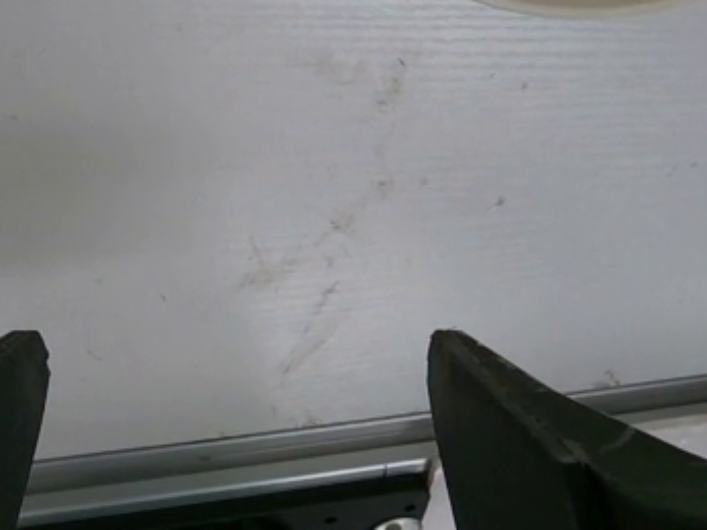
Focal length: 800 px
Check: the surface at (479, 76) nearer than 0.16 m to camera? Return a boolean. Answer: False
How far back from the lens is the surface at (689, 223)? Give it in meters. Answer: 0.311
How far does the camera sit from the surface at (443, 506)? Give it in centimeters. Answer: 41.2
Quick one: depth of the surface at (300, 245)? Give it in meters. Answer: 0.264
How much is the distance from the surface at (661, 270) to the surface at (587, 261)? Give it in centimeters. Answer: 3.7
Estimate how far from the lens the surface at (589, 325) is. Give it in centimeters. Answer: 33.9
